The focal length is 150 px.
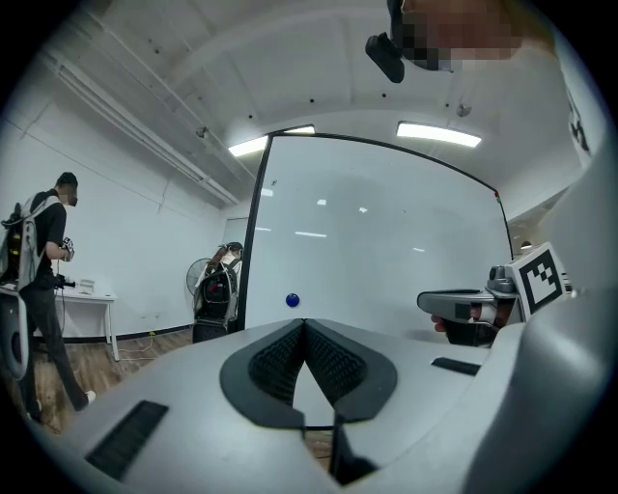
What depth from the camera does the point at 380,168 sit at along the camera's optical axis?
39.1 centimetres

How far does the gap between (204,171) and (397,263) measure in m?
3.24

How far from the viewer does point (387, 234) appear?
34.7 cm

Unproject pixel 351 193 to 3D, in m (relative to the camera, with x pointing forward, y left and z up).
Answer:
(0.370, -0.116, 0.143)

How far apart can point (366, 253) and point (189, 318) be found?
3.28 m

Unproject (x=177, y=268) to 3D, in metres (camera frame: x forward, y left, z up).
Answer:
(2.024, 2.295, -0.386)

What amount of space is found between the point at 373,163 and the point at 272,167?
1.000 ft

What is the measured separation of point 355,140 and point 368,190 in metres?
0.20

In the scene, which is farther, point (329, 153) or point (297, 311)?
point (329, 153)

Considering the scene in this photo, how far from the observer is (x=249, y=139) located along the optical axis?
158.1 centimetres

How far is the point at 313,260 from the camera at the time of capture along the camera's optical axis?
1.089 ft

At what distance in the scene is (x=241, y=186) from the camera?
3.15 m

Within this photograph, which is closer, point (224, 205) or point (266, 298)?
point (266, 298)

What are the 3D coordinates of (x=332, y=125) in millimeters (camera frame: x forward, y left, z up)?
(2112, -421, 2128)

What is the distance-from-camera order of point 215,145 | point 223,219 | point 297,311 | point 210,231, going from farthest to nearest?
point 223,219
point 210,231
point 215,145
point 297,311

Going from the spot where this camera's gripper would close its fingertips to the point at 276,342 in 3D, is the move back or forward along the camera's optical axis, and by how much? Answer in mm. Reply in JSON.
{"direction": "back", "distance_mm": 38}

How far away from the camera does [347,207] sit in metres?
0.36

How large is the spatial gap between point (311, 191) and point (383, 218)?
0.670 feet

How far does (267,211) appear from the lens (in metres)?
0.36

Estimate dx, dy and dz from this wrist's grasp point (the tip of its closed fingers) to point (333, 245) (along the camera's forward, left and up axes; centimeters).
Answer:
(22.9, -5.1, 5.6)

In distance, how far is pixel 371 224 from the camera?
1.155 feet

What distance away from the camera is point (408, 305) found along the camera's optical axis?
0.31 m

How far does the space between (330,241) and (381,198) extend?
197 millimetres

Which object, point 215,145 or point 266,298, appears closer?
point 266,298

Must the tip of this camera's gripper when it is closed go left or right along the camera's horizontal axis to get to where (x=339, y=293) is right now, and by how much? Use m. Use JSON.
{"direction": "right", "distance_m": 0.061}

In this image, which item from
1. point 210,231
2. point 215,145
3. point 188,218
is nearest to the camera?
point 215,145

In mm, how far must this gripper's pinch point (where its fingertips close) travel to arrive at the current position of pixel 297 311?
219
